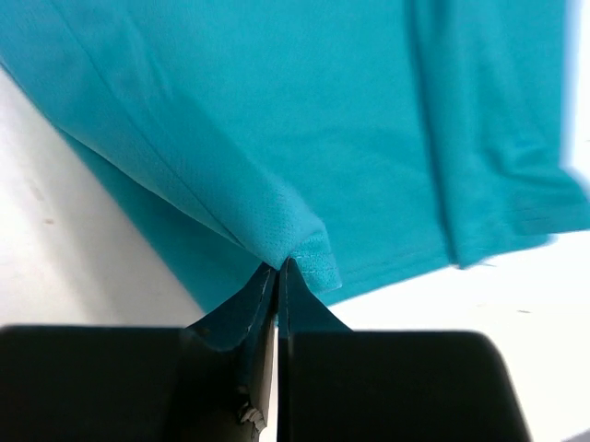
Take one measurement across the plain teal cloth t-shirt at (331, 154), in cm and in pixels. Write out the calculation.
Real size ≈ 26.0 cm
Opposite edges: (80, 154), (559, 154)
Size in pixels = 559 - 80 = 479 px
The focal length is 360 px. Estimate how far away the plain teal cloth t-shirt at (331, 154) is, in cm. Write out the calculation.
Depth = focal length × real size / size in pixels = 360 × 26.0 / 479 = 19.5 cm
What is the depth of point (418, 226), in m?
0.21
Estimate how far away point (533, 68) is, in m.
0.20
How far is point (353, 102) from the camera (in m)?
0.18
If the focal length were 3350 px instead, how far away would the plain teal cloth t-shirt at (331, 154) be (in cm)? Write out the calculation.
Depth = focal length × real size / size in pixels = 3350 × 26.0 / 479 = 181.8 cm
